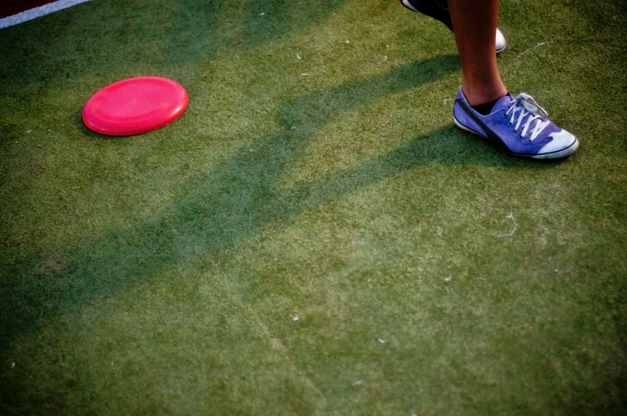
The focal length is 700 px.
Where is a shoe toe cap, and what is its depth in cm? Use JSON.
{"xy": [560, 144], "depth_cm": 140.7}
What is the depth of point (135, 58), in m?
1.812
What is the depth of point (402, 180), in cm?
144.1
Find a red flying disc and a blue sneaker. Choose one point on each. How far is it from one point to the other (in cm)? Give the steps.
Red flying disc: pixel (135, 106), depth ≈ 163.2 cm
Blue sneaker: pixel (517, 128), depth ≈ 143.2 cm
Offset in the image plane ≈ 83.5 cm
Depth offset = 163.2 - 143.2 = 20.0 cm
Total distance = √(offset in the image plane² + depth offset²) = √(83.5² + 20.0²) = 85.9 cm
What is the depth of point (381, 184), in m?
1.438
